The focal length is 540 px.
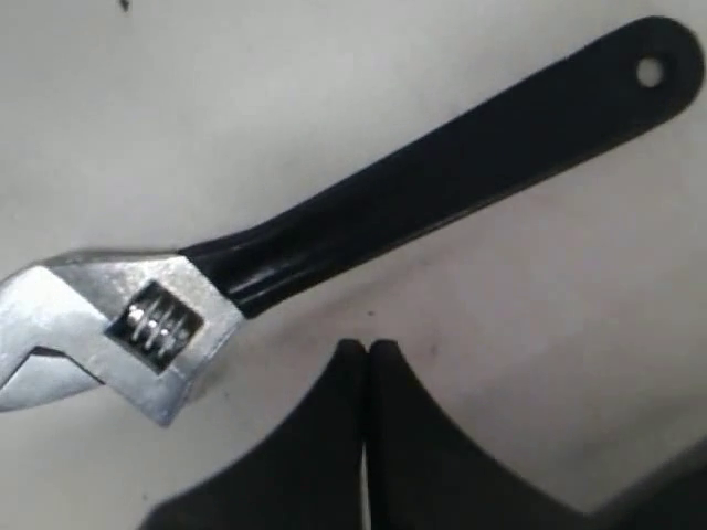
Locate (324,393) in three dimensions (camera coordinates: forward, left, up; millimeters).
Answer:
(91, 5, -25)

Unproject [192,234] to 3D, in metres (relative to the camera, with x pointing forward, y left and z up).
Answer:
(0.144, 0.042, 0.003)

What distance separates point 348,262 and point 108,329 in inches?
2.46

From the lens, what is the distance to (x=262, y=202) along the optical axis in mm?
144

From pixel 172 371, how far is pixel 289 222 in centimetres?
4.8

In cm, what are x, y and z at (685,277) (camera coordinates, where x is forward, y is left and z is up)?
(15.2, -9.2, -0.9)

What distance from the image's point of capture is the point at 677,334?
0.504 feet

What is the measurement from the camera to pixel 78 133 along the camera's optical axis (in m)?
0.140

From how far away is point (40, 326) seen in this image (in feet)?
0.450

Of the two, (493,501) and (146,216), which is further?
(146,216)

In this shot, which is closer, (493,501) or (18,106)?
(493,501)

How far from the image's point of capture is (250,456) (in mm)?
71

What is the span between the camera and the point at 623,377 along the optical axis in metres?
0.154

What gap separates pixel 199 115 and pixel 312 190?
0.035 meters

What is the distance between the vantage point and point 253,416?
0.493 feet

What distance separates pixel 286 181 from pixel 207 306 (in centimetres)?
3.8

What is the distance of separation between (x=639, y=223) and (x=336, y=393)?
10.5 cm

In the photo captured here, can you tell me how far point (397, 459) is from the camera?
0.232 feet

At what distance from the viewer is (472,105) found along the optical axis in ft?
0.472

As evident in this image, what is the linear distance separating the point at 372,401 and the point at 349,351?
16mm

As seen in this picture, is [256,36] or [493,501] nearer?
[493,501]
